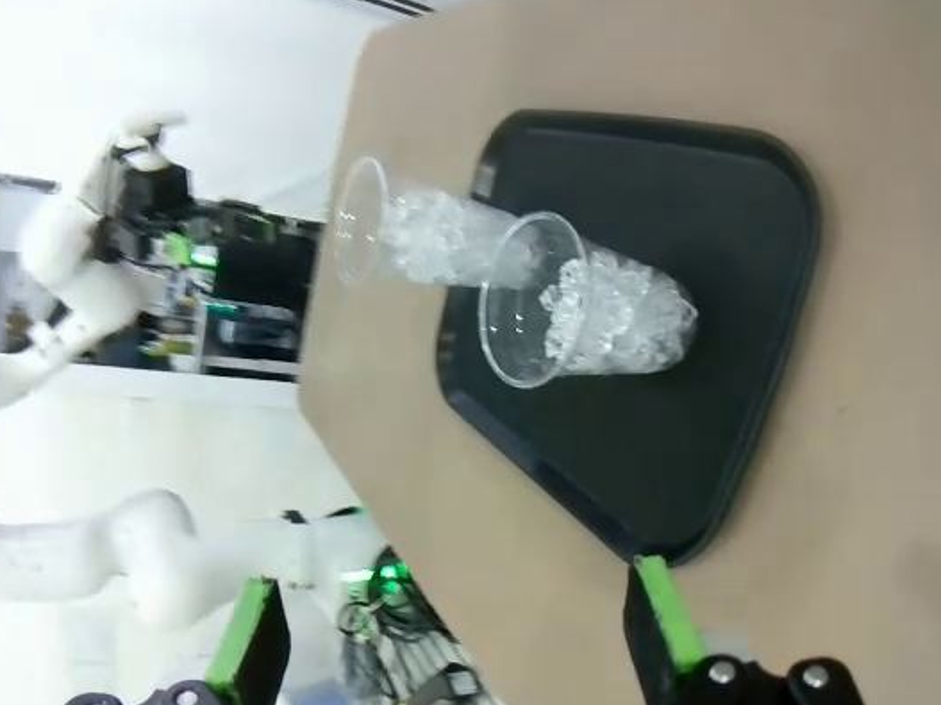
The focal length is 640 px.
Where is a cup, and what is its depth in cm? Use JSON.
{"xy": [590, 311], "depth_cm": 32.9}
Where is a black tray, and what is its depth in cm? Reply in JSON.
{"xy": [641, 454], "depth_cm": 38.5}
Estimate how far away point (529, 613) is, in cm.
47.3
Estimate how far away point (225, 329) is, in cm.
306.6
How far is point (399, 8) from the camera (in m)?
2.04
